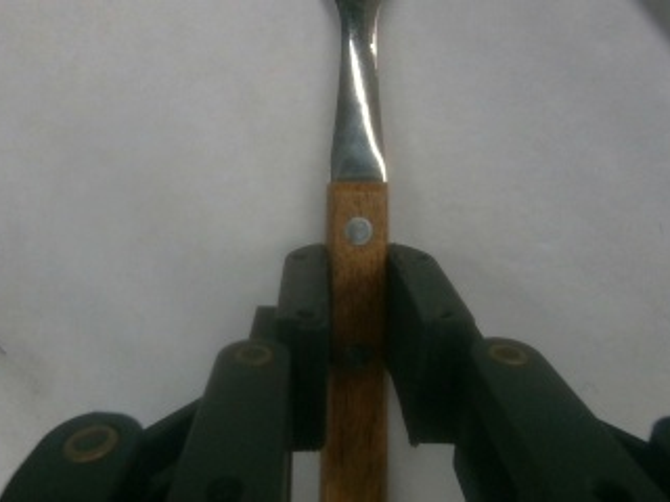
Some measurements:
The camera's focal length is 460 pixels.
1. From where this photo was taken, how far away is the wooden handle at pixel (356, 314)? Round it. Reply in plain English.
Its depth is about 8 centimetres.
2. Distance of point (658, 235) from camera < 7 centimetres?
no
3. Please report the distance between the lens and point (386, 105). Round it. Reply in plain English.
Approximately 11 centimetres.
